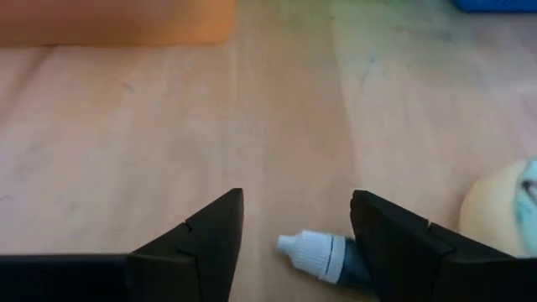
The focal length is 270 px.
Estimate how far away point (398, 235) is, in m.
0.072
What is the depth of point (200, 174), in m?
0.131
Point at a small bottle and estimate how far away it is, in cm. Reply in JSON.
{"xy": [325, 255], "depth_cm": 10.0}
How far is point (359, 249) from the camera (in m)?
0.097
